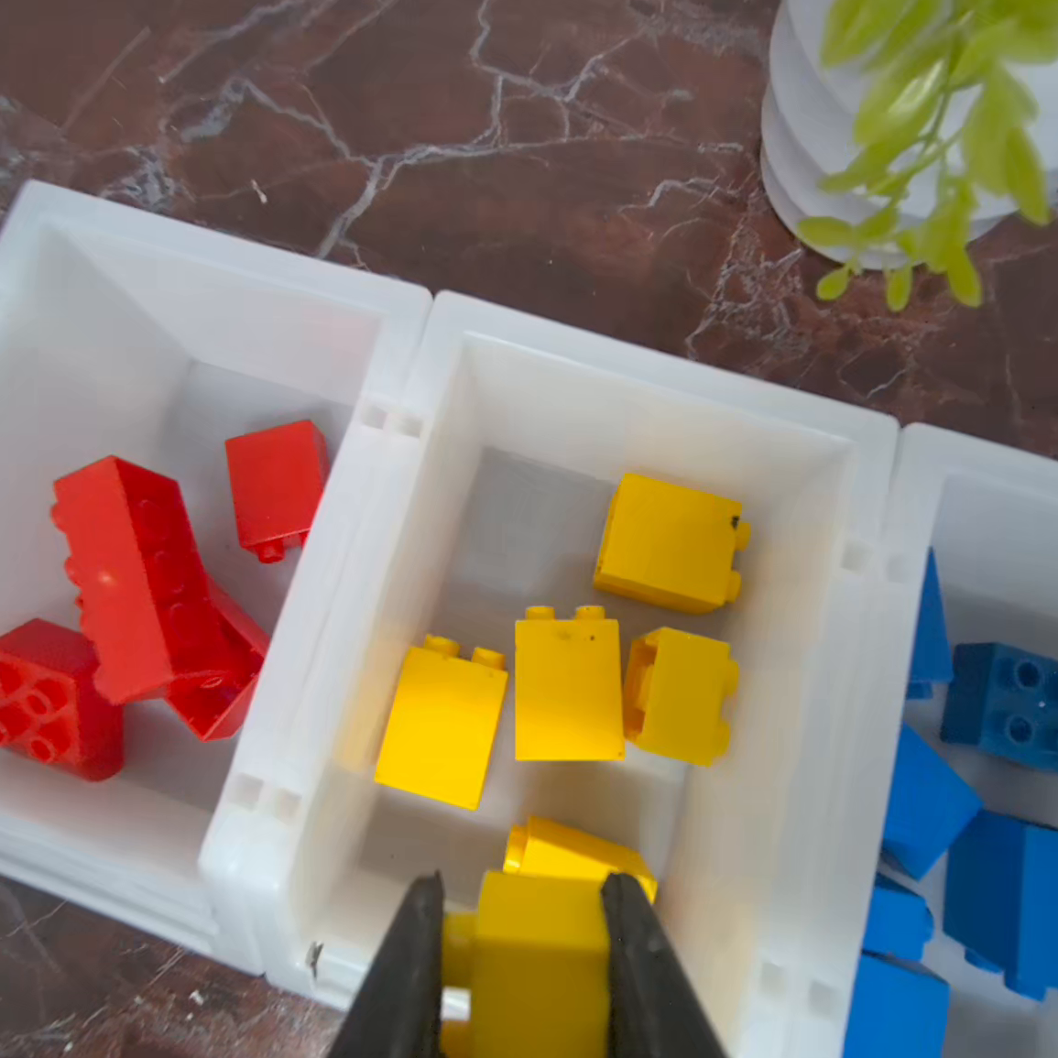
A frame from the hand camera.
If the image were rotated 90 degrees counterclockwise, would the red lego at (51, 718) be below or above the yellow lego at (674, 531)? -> Below.
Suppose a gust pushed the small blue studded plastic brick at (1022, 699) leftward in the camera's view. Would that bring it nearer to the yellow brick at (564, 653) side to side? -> Yes.
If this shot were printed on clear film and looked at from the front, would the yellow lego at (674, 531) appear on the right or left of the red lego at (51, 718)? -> Right.
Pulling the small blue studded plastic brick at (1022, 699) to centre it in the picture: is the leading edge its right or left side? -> Left.
